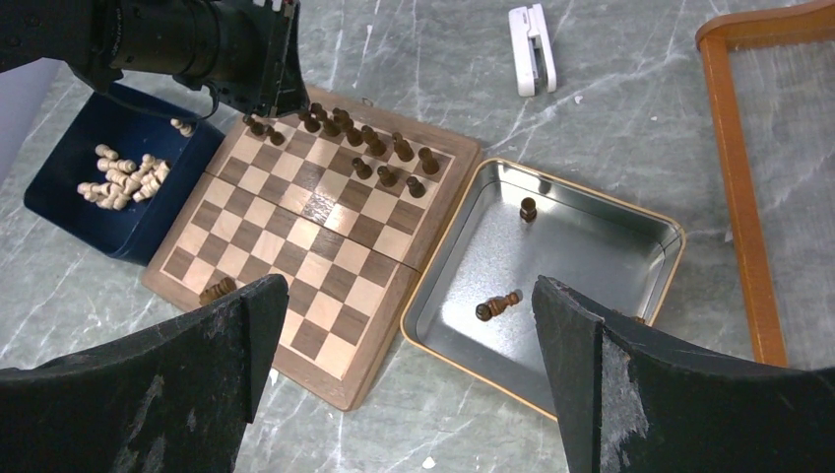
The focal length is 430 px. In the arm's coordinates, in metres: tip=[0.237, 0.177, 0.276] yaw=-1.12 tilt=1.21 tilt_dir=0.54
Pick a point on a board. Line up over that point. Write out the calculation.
Board: at (283, 216)
Spot straight below the gripper: (484, 346)
Offset right in the picture ≈ -0.206 m
Offset up in the picture ≈ 0.134 m
Picture right, in the arm's axes = (cos(yaw), sin(yaw)) = (cos(-1.12), sin(-1.12)) = (0.436, -0.900)
Picture up, in the arm's axes = (-sin(yaw), cos(yaw)) = (0.900, 0.436)
Move = offset right × picture right + offset up × picture up = -0.206 × (0.436, -0.900) + 0.134 × (0.900, 0.436) = (0.031, 0.244) m
Goal = tip + move = (0.237, 0.177) + (0.031, 0.244) = (0.268, 0.421) m
Distance to move = √(0.031² + 0.244²) = 0.246 m
Lined up already (within 0.02 m)? 0.246 ≥ 0.02, so no
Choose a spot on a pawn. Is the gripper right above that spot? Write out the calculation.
Pawn: at (363, 169)
Spot straight below the gripper: (484, 346)
Offset right in the picture ≈ -0.112 m
Offset up in the picture ≈ 0.173 m
Picture right, in the arm's axes = (cos(yaw), sin(yaw)) = (cos(-1.12), sin(-1.12)) = (0.436, -0.900)
Picture up, in the arm's axes = (-sin(yaw), cos(yaw)) = (0.900, 0.436)
Move = offset right × picture right + offset up × picture up = -0.112 × (0.436, -0.900) + 0.173 × (0.900, 0.436) = (0.107, 0.176) m
Goal = tip + move = (0.237, 0.177) + (0.107, 0.176) = (0.344, 0.353) m
Distance to move = √(0.107² + 0.176²) = 0.206 m
Lined up (within 0.02 m)? 0.206 ≥ 0.02, so no
